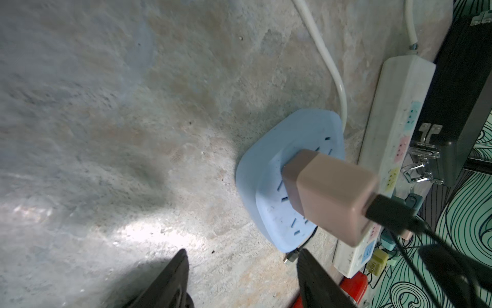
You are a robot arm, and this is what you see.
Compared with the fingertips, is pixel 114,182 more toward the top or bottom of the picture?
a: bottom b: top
b
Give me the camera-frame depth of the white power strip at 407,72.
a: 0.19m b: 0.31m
a
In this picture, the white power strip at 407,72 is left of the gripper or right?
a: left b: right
b
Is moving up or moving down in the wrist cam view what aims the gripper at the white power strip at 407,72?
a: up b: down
a
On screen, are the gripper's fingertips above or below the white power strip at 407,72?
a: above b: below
b
